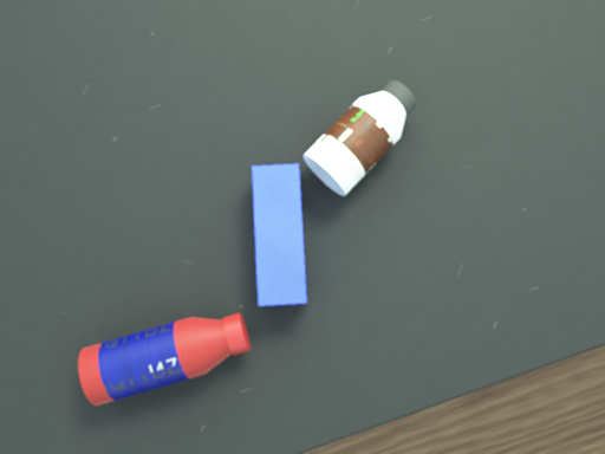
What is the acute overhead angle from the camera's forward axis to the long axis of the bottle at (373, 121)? 43 deg
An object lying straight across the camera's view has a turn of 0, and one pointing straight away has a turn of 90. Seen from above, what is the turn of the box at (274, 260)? 87 deg
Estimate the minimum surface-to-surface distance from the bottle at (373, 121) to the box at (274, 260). 1 cm
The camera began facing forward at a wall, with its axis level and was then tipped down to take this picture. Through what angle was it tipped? 82 deg
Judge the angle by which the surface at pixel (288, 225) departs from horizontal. 0 deg
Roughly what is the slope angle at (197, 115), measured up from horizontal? 0 deg
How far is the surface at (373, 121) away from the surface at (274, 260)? 13 cm
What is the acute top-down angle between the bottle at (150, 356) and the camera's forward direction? 73 deg
